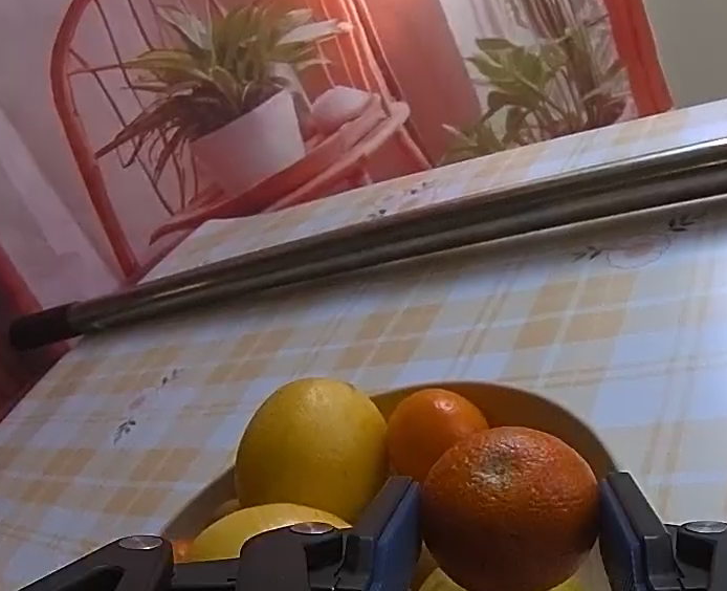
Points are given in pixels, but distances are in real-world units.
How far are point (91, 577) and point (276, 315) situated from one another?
414mm

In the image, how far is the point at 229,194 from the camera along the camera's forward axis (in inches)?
36.59

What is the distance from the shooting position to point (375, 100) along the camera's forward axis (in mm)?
1000

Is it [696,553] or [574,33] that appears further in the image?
[574,33]

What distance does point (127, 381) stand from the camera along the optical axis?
535mm

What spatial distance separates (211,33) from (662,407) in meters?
0.770

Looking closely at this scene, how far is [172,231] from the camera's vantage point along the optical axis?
2.975ft

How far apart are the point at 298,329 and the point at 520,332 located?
6.38 inches

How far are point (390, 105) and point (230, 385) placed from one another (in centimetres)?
64.7

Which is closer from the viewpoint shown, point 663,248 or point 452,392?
point 452,392

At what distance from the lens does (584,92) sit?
115.8cm

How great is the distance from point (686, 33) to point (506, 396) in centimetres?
126.4

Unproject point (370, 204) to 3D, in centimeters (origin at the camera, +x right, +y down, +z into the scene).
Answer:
(0.5, -7.0, 60.5)

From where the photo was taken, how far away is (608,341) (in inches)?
12.20

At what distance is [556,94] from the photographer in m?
1.133

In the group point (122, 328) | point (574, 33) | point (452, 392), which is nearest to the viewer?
point (452, 392)

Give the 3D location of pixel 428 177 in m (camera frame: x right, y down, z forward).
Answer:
(0.049, -0.091, 0.600)

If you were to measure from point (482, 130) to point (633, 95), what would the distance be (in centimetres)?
30.8

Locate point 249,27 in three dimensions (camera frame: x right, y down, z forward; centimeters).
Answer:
(-14.5, -31.9, 90.4)

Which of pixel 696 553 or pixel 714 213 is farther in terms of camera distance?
pixel 714 213

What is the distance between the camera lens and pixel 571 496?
126 millimetres

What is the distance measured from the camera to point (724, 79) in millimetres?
1305

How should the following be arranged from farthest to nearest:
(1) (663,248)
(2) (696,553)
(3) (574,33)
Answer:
(3) (574,33) → (1) (663,248) → (2) (696,553)
